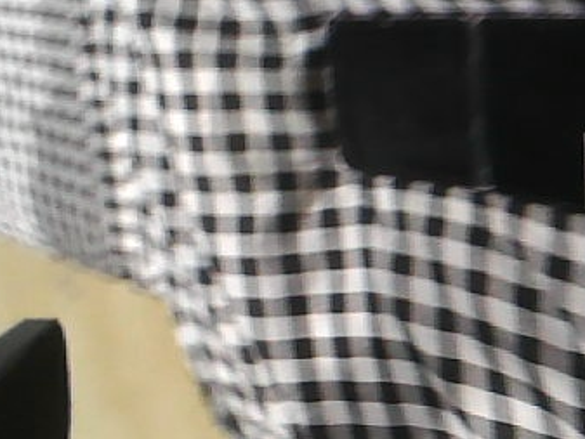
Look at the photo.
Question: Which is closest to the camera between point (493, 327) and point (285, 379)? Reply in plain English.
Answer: The nearer to the camera, of point (493, 327) and point (285, 379), is point (493, 327).

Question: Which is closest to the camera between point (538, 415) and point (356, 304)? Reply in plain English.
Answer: The nearer to the camera, of point (538, 415) and point (356, 304), is point (538, 415).

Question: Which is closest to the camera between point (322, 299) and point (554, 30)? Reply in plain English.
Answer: The nearer to the camera, of point (322, 299) and point (554, 30), is point (554, 30).

